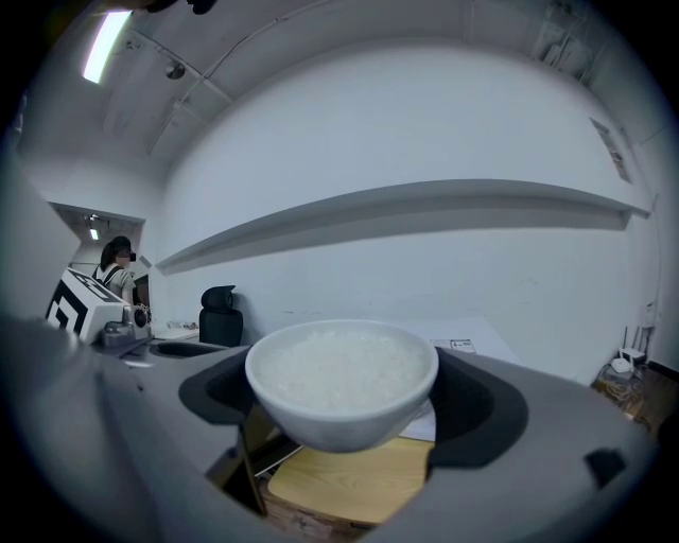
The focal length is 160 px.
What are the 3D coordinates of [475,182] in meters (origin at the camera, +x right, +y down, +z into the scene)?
(0.570, -0.368, 0.507)

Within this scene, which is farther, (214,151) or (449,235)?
(214,151)

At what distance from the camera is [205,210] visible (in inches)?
40.27

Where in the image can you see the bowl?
[342, 378]

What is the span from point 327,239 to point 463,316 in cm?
78.8

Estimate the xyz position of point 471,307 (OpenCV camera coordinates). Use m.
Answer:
(0.612, 0.174, 0.617)

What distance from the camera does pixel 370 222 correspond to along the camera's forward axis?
79.3cm

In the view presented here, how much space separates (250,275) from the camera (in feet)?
3.398

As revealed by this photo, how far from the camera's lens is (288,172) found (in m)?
0.755

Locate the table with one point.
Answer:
[350,482]

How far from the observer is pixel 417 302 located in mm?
702

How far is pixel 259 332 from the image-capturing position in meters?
0.995

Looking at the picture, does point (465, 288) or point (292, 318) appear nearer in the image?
point (465, 288)

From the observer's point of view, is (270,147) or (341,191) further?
(270,147)

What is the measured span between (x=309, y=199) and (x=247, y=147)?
0.789 meters

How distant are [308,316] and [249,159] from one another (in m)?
1.099

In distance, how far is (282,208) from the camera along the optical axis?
2.457 feet

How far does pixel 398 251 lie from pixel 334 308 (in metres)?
0.431

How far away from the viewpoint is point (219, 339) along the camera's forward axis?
2.841 ft
